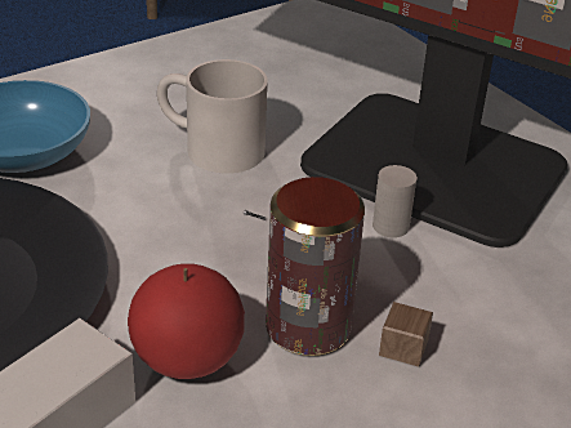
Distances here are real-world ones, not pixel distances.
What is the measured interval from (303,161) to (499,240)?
19.8cm

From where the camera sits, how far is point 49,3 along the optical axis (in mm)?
2715

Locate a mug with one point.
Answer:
(222,121)

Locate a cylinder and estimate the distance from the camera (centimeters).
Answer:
[393, 201], 82.9 centimeters

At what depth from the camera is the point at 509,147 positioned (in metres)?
0.955

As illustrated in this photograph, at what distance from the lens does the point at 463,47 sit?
86.3 centimetres

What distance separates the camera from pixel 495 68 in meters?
2.532

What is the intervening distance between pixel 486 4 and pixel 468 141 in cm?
14.1

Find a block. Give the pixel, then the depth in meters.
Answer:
(19, 423), 0.613 meters

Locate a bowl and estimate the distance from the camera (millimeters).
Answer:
(17,125), 957 millimeters

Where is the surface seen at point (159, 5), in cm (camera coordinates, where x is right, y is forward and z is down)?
(-34.8, 273.3, -57.5)

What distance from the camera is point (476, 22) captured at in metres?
0.833

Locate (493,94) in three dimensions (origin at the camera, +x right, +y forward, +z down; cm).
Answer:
(22.3, 105.4, -12.8)

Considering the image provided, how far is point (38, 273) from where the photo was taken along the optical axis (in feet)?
2.593

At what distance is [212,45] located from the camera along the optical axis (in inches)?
43.83

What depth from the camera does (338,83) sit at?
1059 mm
